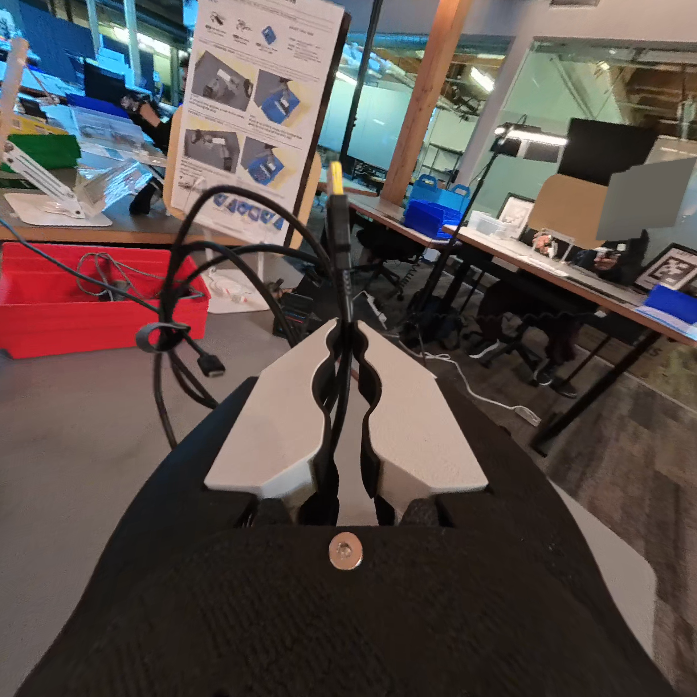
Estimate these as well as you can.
- how far away is the red bin near (x=102, y=313) from the camera in this shot
Use centimeters.
- Roughly 45.8 cm
- how far away is the instruction sheet near (x=252, y=113) from the camera in this shot
Use centimeters.
- Roughly 60.0 cm
- how far away is the grey table near (x=75, y=407) from the camera in this shot
Use centimeters.
- Roughly 41.1 cm
- how far away is the green bin near (x=41, y=151) from the camera in this shot
Use centimeters.
- Roughly 93.3 cm
- how far away is the spot at pixel (x=572, y=145) from the camera in this shot
Use centimeters.
- Roughly 116.6 cm
